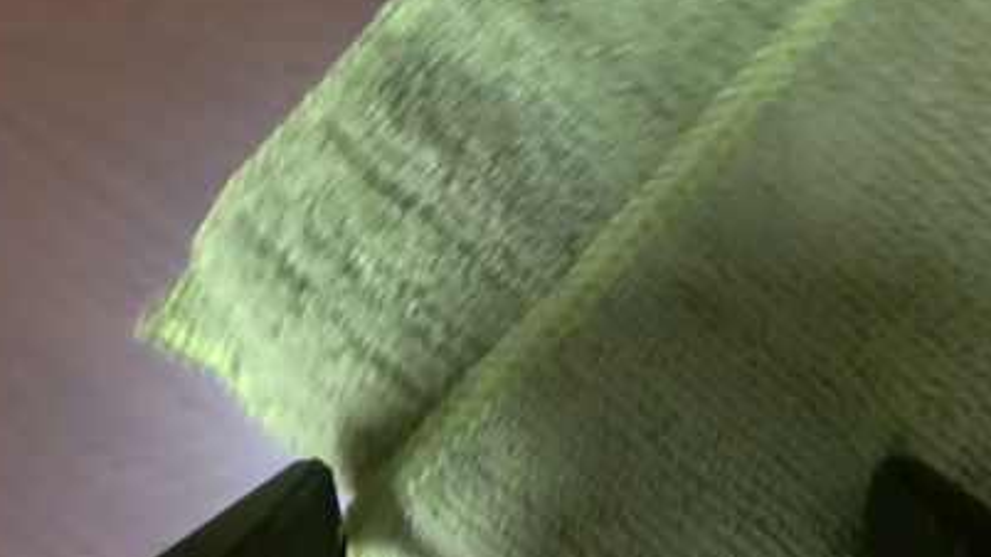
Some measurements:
The green cloth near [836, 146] lies ahead of the gripper tips, along the gripper axis, by 1.7 centimetres.
Centering the claw on the green cloth means moving it 2.9 centimetres right and 4.1 centimetres up.
